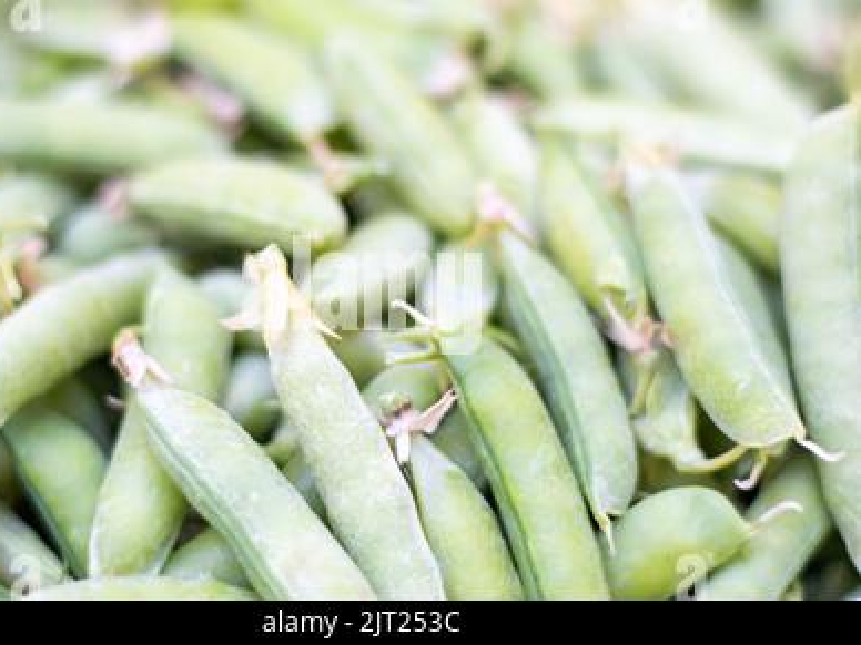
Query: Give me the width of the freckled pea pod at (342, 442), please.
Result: 1.4 cm
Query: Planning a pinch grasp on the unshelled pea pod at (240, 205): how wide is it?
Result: 1.8 cm
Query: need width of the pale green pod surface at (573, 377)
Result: 1.4 cm
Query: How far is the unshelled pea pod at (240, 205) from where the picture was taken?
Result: 40.3 cm
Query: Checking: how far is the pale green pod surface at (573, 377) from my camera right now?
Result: 36.4 cm
